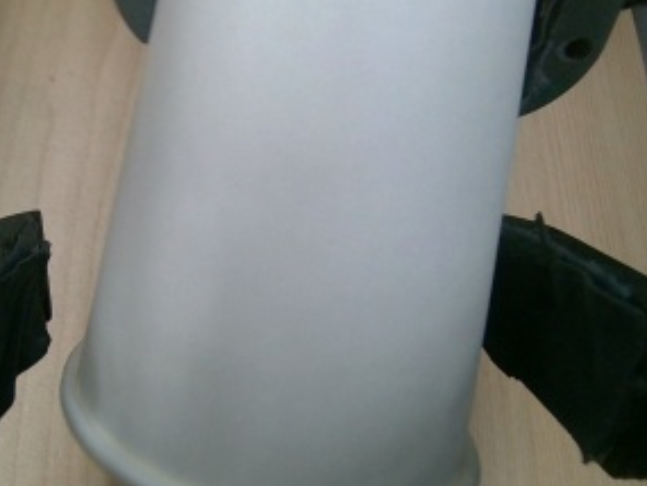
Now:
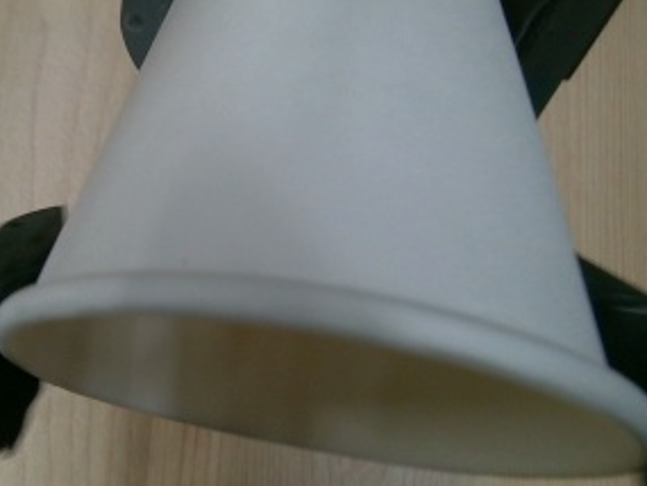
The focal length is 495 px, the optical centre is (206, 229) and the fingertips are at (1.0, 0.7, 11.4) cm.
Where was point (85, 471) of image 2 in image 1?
out of view
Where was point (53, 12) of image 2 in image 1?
[59, 100]
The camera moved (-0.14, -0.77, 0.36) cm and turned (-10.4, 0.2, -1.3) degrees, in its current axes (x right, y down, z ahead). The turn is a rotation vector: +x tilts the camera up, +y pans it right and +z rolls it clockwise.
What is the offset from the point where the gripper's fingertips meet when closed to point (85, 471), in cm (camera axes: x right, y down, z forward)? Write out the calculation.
Same point in image 1: out of view, so can't triangulate
Depth ≈ 15.3 cm
Right of the camera = (x - centre x) * depth / focal length = (85 - 206) * 15.3 / 495 = -3.7 cm
Down from the camera = (y - centre y) * depth / focal length = (471 - 229) * 15.3 / 495 = 7.5 cm
Offset = (right, down, depth) - fingertips = (-3.7, 7.5, 15.3) - (1.0, 0.7, 11.4) = (-4.7, 6.8, 3.9) cm
Between the fingers? no
